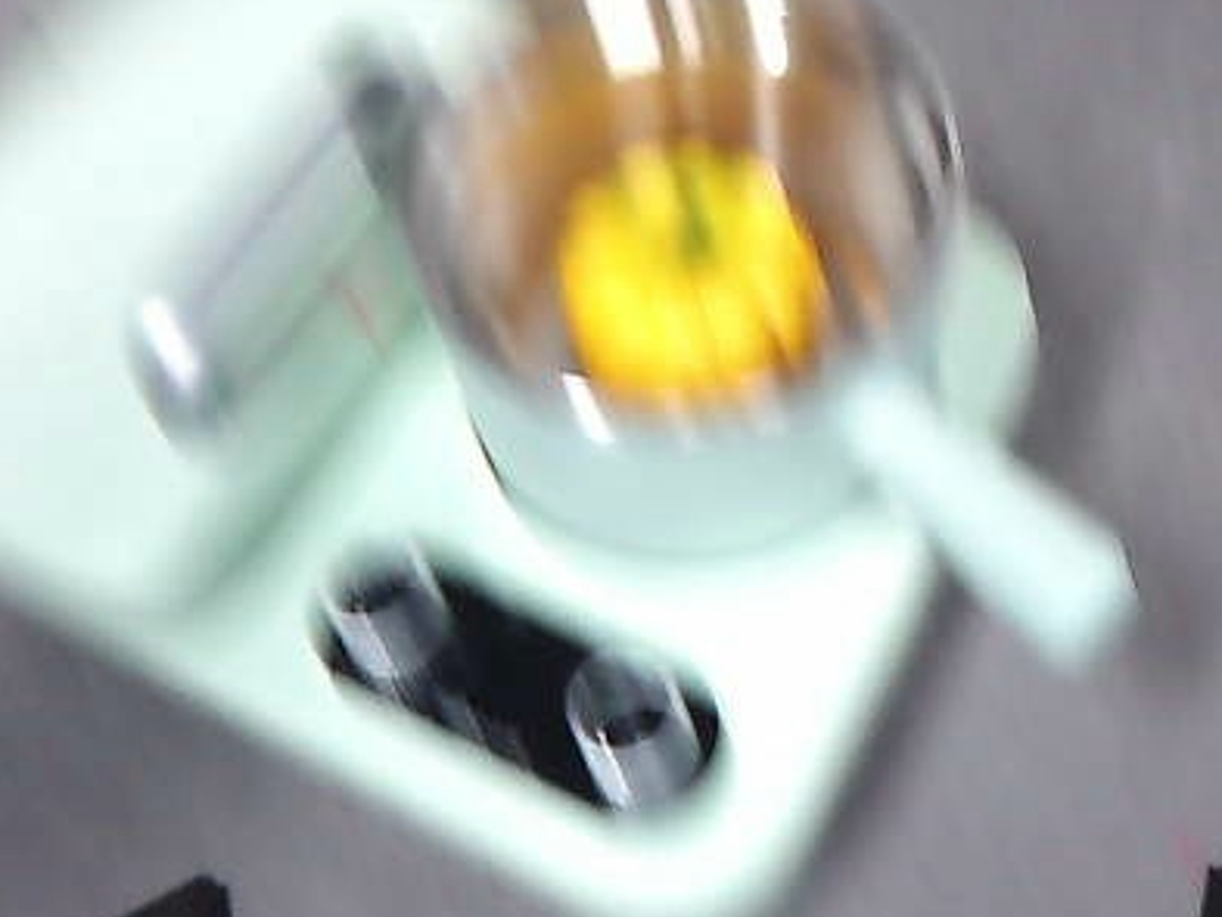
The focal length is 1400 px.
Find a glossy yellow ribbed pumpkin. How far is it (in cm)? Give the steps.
Pixel: (694, 290)
Edges: (561, 271), (819, 271)
Span in the image = 819 - 561 = 258 px
Actual span: about 7.9 cm
Depth = focal length * actual span / span in the image = 1400 * 7.9 / 258 = 42.9 cm
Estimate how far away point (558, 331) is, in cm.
43.5
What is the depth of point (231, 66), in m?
0.495
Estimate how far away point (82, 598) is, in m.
0.420
